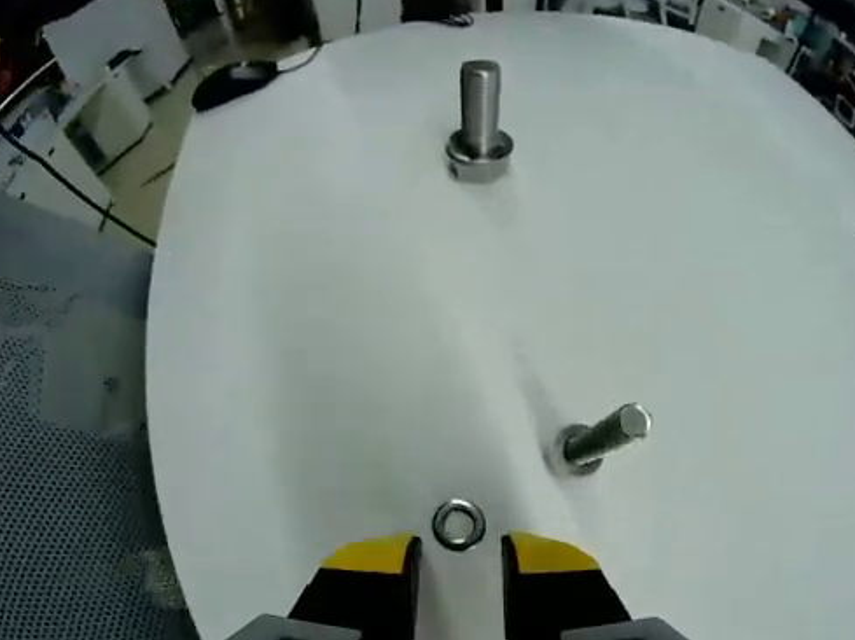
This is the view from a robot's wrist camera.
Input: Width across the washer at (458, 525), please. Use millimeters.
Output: 19 mm
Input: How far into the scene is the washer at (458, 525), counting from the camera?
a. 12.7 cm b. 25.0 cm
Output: a
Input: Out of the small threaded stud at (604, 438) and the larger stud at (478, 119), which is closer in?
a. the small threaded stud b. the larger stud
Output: a
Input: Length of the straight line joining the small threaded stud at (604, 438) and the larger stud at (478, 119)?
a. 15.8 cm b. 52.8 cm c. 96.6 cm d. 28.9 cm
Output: a
